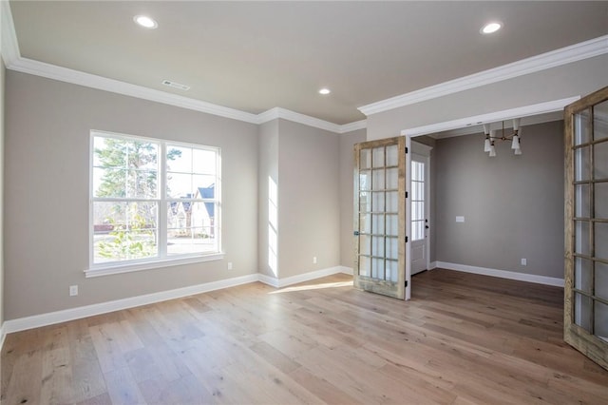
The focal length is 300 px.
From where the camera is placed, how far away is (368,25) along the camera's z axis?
2.66 meters

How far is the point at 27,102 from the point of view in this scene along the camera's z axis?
336cm

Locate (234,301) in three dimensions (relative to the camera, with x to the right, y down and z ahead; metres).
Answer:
(-0.99, 1.41, 4.29)

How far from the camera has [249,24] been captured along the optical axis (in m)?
2.65

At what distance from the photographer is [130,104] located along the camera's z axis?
4066 mm

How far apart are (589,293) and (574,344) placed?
53 cm

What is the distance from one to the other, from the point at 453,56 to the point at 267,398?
3.64 meters

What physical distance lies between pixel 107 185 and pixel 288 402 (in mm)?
3469

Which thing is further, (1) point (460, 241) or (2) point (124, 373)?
(1) point (460, 241)

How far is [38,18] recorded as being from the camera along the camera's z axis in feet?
8.45

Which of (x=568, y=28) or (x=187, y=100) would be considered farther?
(x=187, y=100)

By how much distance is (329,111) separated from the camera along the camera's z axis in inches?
203

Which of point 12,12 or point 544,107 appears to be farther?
point 544,107

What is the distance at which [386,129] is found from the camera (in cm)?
462

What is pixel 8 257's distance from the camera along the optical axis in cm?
323

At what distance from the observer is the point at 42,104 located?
11.3 feet

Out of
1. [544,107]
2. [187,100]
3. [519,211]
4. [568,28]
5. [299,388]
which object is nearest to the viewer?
[299,388]

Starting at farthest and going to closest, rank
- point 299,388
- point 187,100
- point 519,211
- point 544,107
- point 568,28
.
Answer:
point 519,211 → point 187,100 → point 544,107 → point 568,28 → point 299,388

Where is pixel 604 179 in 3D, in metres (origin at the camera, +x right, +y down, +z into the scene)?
(2.59, -0.20, 2.60)

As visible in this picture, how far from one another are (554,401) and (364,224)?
308 cm

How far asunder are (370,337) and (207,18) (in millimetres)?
3387

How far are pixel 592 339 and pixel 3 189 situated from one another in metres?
5.87

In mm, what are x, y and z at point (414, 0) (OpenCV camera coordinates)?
(857, -1563, 2336)
